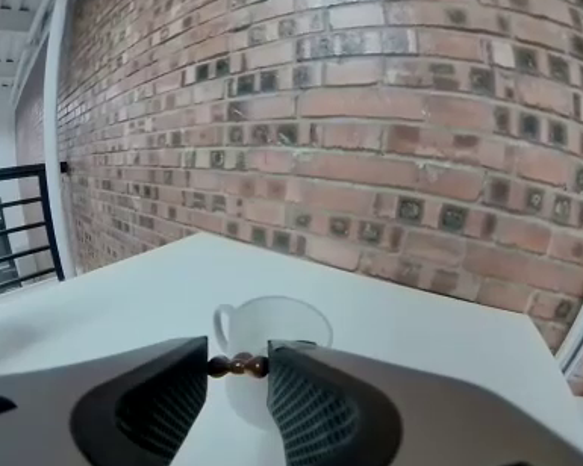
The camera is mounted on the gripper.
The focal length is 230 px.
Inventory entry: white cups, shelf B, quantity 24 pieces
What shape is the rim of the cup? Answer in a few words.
Round

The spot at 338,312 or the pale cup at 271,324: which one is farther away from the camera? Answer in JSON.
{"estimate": "spot at 338,312"}

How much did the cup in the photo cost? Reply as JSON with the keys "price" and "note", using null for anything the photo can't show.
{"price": null, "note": "The photo can't show what the cup cost."}

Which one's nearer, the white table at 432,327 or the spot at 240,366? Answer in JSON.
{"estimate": "spot at 240,366"}

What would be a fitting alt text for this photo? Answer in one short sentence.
A gripper reaches toward a white cup on a white table beside a brick wall.

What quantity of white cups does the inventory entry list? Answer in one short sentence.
The entry lists 24 pieces.

